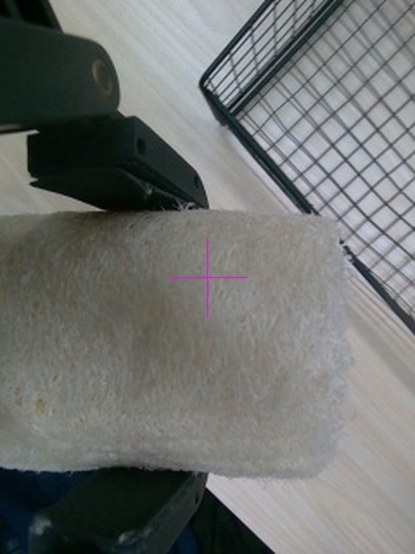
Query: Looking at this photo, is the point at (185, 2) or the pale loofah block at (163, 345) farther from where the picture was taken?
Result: the point at (185, 2)
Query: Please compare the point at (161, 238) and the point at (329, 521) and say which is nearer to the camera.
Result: the point at (161, 238)
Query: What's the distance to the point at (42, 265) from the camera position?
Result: 7.8 centimetres
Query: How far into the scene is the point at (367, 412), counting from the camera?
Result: 27.3 centimetres
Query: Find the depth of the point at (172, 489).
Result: 7.9 centimetres
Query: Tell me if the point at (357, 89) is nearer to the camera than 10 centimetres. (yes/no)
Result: no
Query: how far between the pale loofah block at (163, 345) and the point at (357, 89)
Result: 23.1 centimetres
